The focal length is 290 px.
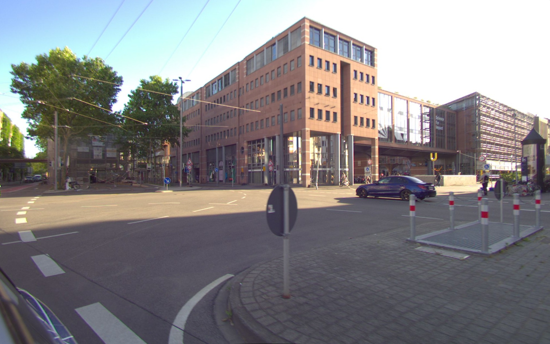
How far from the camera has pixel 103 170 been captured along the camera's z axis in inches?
2600

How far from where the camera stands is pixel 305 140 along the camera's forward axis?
34483mm

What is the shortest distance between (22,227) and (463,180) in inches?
1967

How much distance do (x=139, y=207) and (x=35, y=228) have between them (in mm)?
10596

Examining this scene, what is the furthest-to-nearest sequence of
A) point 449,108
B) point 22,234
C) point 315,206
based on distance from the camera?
point 449,108 > point 315,206 > point 22,234

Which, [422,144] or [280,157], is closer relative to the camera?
[280,157]

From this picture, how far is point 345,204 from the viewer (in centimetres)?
1950

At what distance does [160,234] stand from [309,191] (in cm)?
2518

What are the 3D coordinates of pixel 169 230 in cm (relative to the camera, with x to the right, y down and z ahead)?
(-383, 220, 1084)

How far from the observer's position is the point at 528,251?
604 cm

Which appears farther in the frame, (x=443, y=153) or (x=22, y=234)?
(x=443, y=153)

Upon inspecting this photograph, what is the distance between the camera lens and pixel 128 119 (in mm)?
45729

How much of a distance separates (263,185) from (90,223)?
96.9 feet

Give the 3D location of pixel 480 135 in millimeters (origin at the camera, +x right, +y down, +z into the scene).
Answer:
(49151, -8044, 66853)

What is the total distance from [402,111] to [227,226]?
5595cm

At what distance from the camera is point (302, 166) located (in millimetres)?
34730

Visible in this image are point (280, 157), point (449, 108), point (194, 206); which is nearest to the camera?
point (194, 206)

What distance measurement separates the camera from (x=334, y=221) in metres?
12.4

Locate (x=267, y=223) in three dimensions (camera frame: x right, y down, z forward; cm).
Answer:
(-14, 216, 1215)

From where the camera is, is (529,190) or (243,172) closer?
(529,190)

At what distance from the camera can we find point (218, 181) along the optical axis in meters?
54.7

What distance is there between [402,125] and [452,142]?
22400 millimetres

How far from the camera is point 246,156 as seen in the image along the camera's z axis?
45.8 meters
